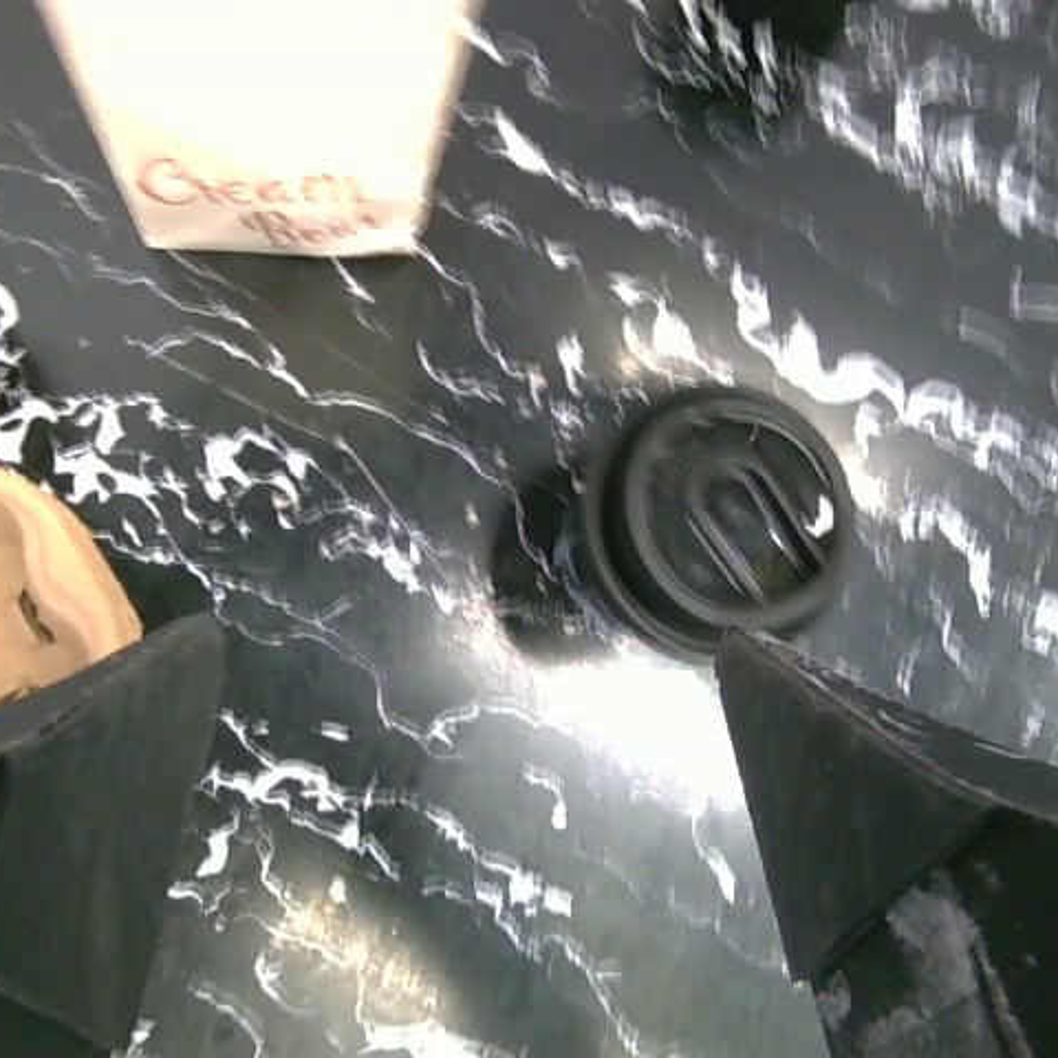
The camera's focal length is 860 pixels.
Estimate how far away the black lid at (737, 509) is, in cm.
26.4
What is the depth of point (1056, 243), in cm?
42.3
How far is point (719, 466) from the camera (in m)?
0.26
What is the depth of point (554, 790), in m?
0.34
